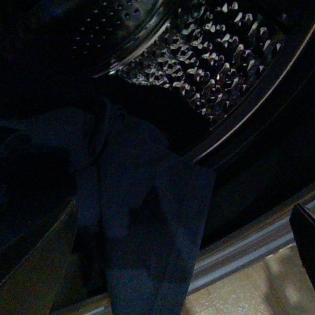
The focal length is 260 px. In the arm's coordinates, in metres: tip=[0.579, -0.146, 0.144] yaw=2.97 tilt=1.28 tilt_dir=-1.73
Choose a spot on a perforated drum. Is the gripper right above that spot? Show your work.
Perforated drum: at (210, 59)
Spot straight below the gripper: (173, 300)
Gap right in the image ≈ 0.073 m
Gap up in the image ≈ 0.357 m
Image right, in the arm's axes = (cos(yaw), sin(yaw)) = (cos(2.97), sin(2.97)) = (-0.985, 0.171)
Image up, in the arm's axes = (-sin(yaw), cos(yaw)) = (-0.171, -0.985)
Move = gap right · image right + gap up · image up = 0.073 · (-0.985, 0.171) + 0.357 · (-0.171, -0.985) = (-0.133, -0.339) m
Goal = tip + move = (0.579, -0.146) + (-0.133, -0.339) = (0.446, -0.485) m
Distance to move = √((-0.133)² + (-0.339)²) = 0.364 m
Lined up (within 0.02 m)? 0.364 ≥ 0.02, so no
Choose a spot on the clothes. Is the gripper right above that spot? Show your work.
Clothes: at (138, 217)
Spot straight below the gripper: (173, 300)
Gap right in the image ≈ -0.027 m
Gap up in the image ≈ 0.057 m
Image right, in the arm's axes = (cos(yaw), sin(yaw)) = (cos(2.97), sin(2.97)) = (-0.985, 0.171)
Image up, in the arm's axes = (-sin(yaw), cos(yaw)) = (-0.171, -0.985)
Move = gap right · image right + gap up · image up = -0.027 · (-0.985, 0.171) + 0.057 · (-0.171, -0.985) = (0.017, -0.061) m
Goal = tip + move = (0.579, -0.146) + (0.017, -0.061) = (0.596, -0.207) m
Distance to move = √(0.017² + (-0.061)²) = 0.063 m
Lined up (within 0.02 m)? 0.063 ≥ 0.02, so no
